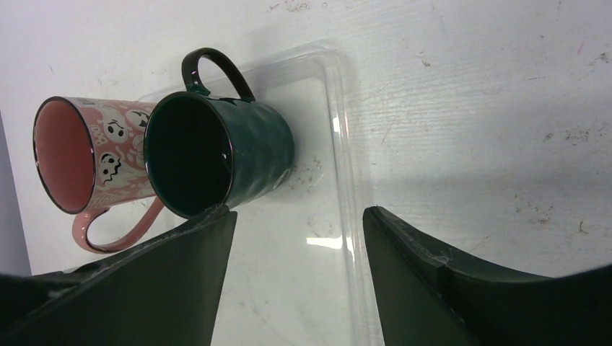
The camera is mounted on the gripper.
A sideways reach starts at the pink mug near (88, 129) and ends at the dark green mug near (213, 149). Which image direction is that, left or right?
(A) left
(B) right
B
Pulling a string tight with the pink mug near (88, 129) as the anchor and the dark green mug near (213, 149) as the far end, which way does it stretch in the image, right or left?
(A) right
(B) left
A
